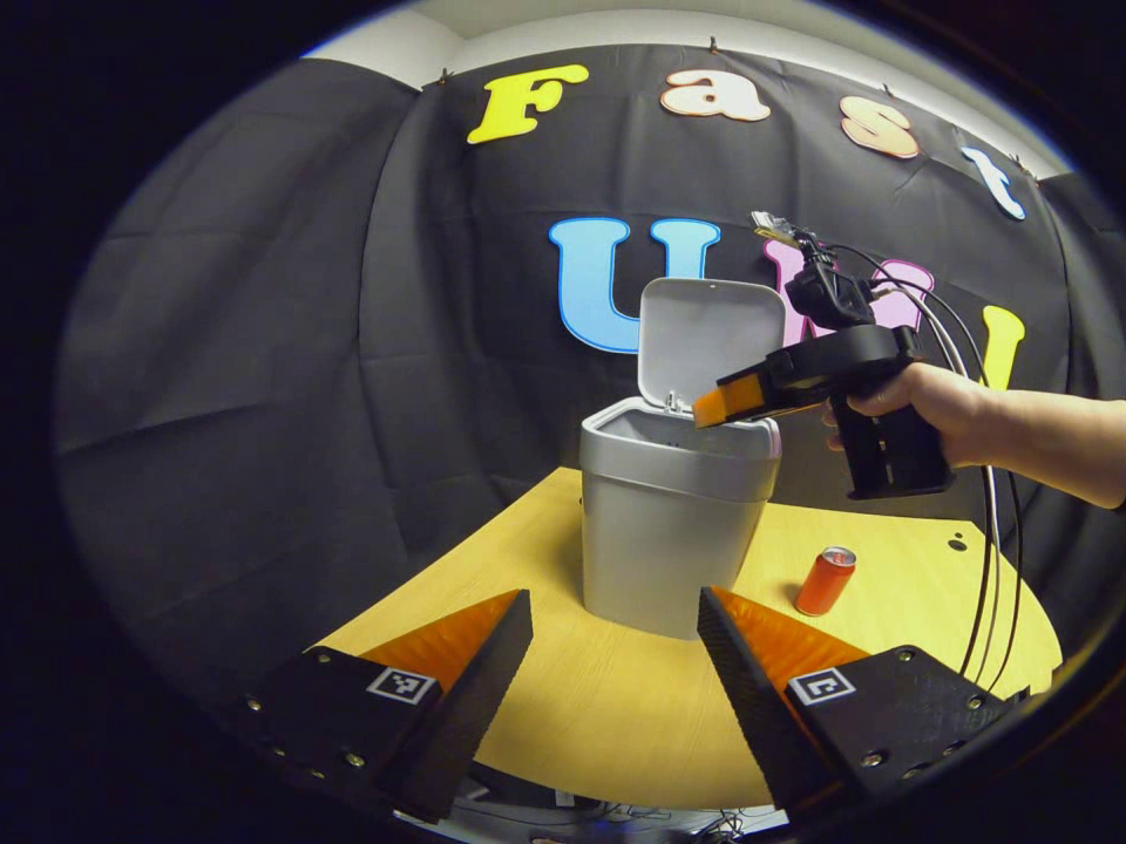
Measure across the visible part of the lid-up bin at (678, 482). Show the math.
Physical span ≈ 19.2 cm
Edges: (581, 455), (779, 461)
Span in pixels = √((779 − 581)² + (461 − 455)²) = 198 px
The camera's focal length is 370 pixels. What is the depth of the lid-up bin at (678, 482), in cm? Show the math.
Depth = focal length × physical span / span in pixels = 370 × 19.2 / 198 = 35.9 cm
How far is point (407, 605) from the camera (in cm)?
42.1
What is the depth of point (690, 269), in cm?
63.0
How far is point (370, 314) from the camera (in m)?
0.648
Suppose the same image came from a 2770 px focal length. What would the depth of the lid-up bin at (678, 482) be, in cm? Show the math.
Depth = focal length × physical span / span in pixels = 2770 × 19.2 / 198 = 268.6 cm
